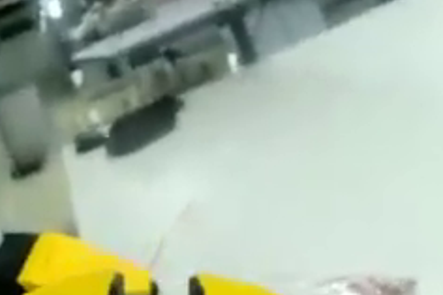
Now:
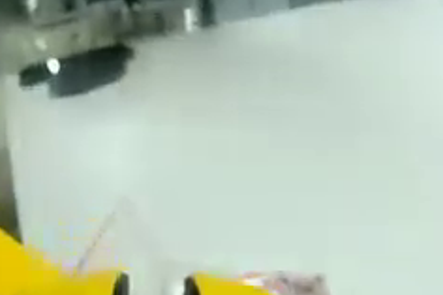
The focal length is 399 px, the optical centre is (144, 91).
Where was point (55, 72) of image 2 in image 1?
[108, 135]
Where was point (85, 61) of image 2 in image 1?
[135, 118]
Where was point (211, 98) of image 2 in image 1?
[262, 129]
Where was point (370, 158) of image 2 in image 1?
[424, 149]
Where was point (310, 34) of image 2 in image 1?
[348, 48]
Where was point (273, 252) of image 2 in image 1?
[341, 258]
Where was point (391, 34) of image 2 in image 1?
[425, 28]
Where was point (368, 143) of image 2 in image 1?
[420, 136]
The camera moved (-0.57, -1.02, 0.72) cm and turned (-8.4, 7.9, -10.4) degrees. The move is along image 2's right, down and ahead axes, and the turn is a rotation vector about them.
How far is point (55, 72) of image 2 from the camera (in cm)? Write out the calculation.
In image 1: (108, 135)
Lens distortion: small
Corrected for the turn = (108, 135) rotated by (8.4, -7.9, 10.4) degrees = (50, 64)
Disparity in y = 64 − 72 = -8 px, too small to triangulate
Depth by eye ≈ 54.7 cm
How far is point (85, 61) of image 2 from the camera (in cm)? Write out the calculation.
In image 1: (135, 118)
Lens distortion: small
Corrected for the turn = (135, 118) rotated by (8.4, -7.9, 10.4) degrees = (80, 52)
Disparity in y = 52 − 61 = -9 px, too small to triangulate
Depth by eye ≈ 57.4 cm
